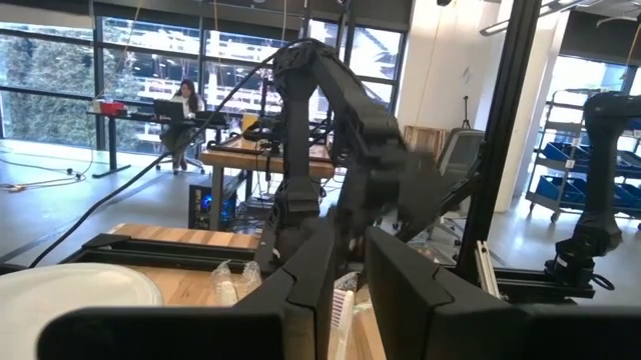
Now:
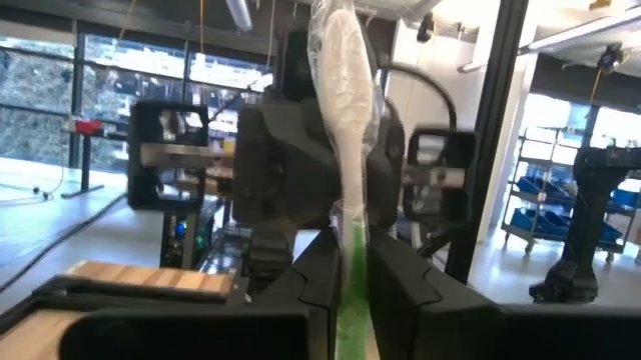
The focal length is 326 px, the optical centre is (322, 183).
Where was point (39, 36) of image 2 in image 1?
[58, 21]
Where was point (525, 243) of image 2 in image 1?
[551, 212]
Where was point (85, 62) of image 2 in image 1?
[104, 44]
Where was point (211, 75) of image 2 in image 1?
[226, 53]
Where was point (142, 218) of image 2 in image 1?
[168, 194]
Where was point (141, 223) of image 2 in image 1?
[167, 199]
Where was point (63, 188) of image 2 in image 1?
[93, 169]
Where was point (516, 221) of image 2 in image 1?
[541, 190]
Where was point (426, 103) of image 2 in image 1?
[446, 71]
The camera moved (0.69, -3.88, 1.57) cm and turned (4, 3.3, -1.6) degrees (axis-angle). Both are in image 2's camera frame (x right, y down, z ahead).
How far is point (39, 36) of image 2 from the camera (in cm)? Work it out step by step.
In image 1: (58, 21)
Lens distortion: small
Without the rotation = (58, 21) rotated by (-4, -3.3, 1.6) degrees = (39, 34)
Parallax in y = 34 - 36 = -2 px, too small to triangulate
Depth ≈ 372.1 cm
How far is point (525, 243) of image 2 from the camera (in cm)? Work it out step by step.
In image 1: (551, 212)
Lens distortion: small
Without the rotation = (551, 212) rotated by (-4, -3.3, 1.6) degrees = (525, 240)
Parallax in y = 240 - 243 = -3 px, too small to triangulate
Depth ≈ 384.3 cm
